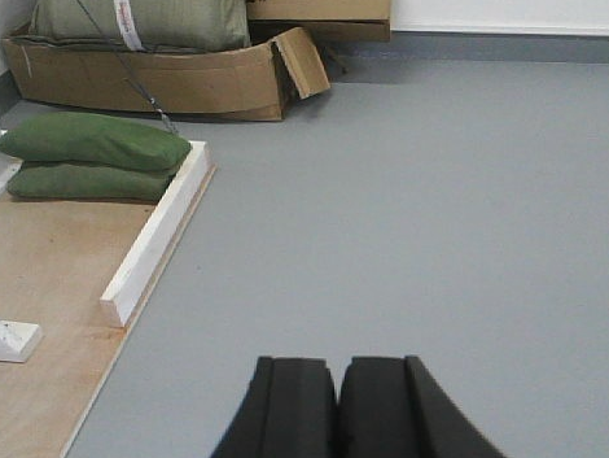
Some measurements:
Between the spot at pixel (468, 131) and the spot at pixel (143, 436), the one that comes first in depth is the spot at pixel (143, 436).
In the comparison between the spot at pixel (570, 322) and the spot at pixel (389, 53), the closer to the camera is the spot at pixel (570, 322).
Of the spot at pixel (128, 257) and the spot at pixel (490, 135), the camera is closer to the spot at pixel (128, 257).
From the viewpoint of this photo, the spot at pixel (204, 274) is 1.52 m away.
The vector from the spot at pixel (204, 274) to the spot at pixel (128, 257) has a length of 0.18 m.
